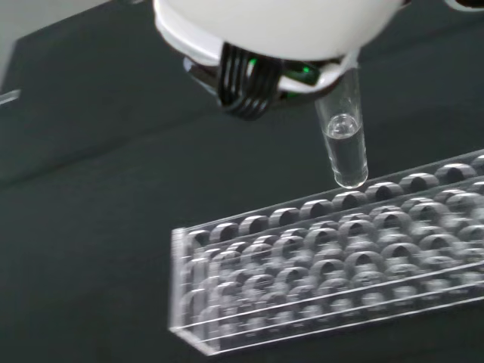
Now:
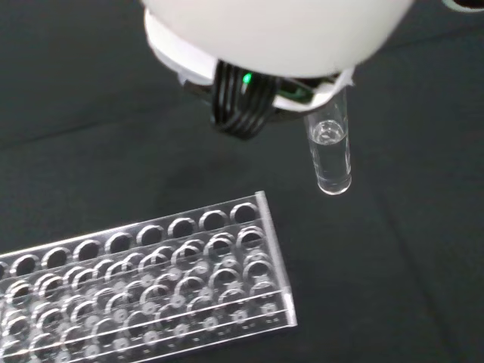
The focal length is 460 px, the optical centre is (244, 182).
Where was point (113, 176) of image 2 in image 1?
[302, 141]
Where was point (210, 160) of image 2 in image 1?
[406, 118]
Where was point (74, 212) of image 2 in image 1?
[270, 178]
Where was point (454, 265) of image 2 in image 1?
out of view
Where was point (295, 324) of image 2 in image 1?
out of view
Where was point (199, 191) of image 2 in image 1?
[400, 151]
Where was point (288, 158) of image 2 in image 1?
out of view
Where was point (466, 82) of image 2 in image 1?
out of view
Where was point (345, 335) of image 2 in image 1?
out of view
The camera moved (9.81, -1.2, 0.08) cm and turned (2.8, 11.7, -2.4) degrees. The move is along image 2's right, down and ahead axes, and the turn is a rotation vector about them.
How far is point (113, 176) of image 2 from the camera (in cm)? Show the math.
Same point in image 1: (302, 141)
Lens distortion: small
Corrected for the turn = (302, 141) rotated by (-2.8, -11.7, 2.4) degrees = (209, 164)
Disparity in x = 209 - 113 = 96 px
Pixels from centre = 209 - 244 = -35 px
Depth = (focal length * move right - pixels from centre * move ahead) / disparity = (460 * 9.81 - (-35) * 0.08) / 96 = (4512.6 - (-2.8)) / 96 = 4515.4 / 96 = 47.0 cm
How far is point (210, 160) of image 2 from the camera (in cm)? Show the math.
Same point in image 1: (406, 118)
Lens distortion: small
Corrected for the turn = (406, 118) rotated by (-2.8, -11.7, 2.4) degrees = (308, 148)
Disparity in x = 308 - 210 = 98 px
Pixels from centre = 308 - 244 = 64 px
Depth = (focal length * move right - pixels from centre * move ahead) / disparity = (460 * 9.81 - 64 * 0.08) / 98 = (4512.6 - 5.12) / 98 = 4507.48 / 98 = 46.0 cm
